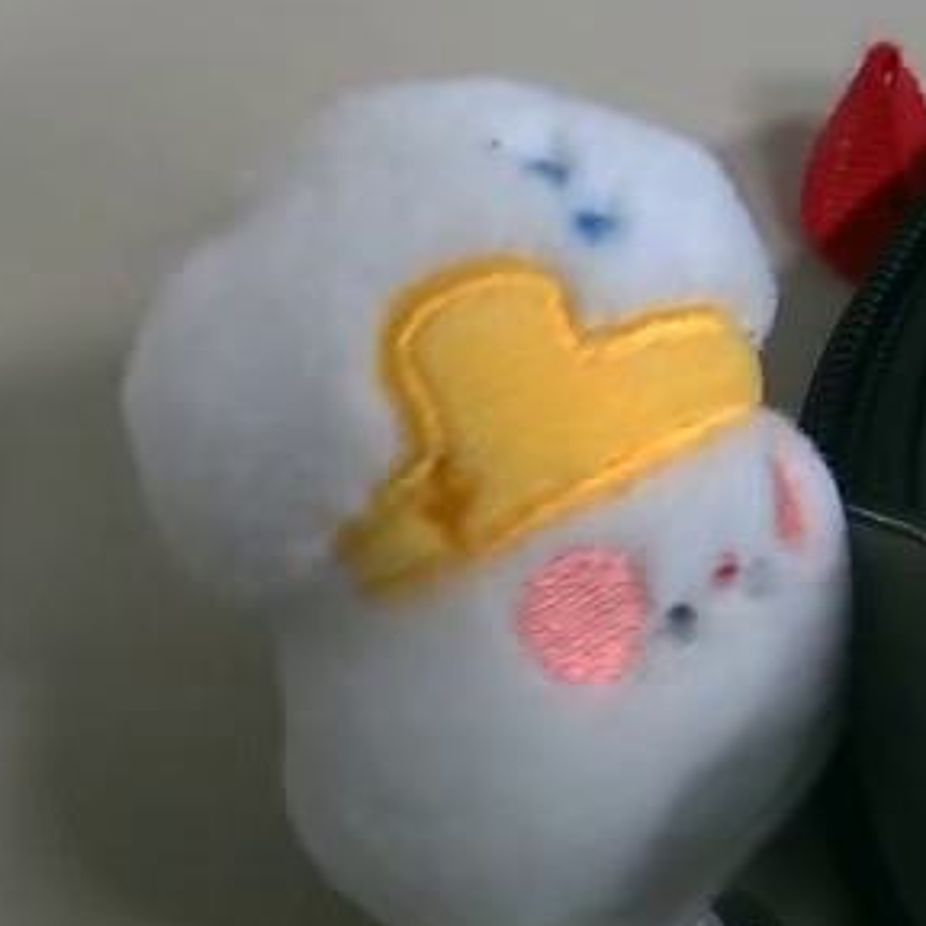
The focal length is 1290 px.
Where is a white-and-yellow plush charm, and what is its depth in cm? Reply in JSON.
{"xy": [496, 525], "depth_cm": 8.1}
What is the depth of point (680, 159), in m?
0.10
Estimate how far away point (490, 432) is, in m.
0.08
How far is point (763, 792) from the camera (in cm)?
8.7
